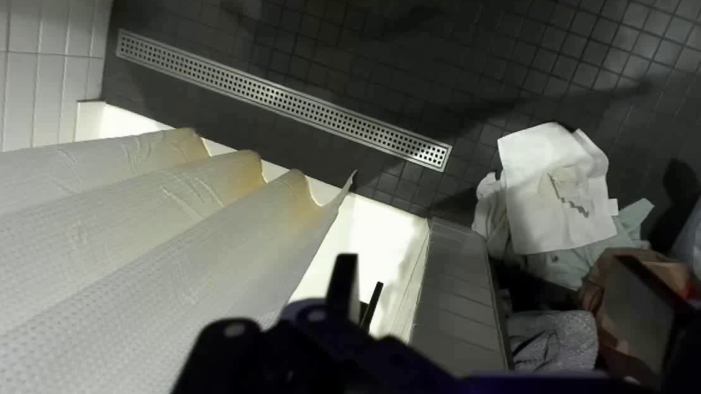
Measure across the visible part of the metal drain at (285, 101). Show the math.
Physical size ≈ 88.8 cm
Edges: (118, 42), (447, 159)
Size in the image = √((447 - 118)² + (159 - 42)²) = 349 px
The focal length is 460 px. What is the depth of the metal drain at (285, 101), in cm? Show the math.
Distance from the camera = focal length · physical size / size in the image = 460 · 88.8 / 349 = 117.0 cm
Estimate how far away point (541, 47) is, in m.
1.065
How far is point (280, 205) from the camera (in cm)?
101.2
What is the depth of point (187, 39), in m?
1.149
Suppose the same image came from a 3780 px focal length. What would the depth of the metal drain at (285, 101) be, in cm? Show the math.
Distance from the camera = focal length · physical size / size in the image = 3780 · 88.8 / 349 = 961.8 cm
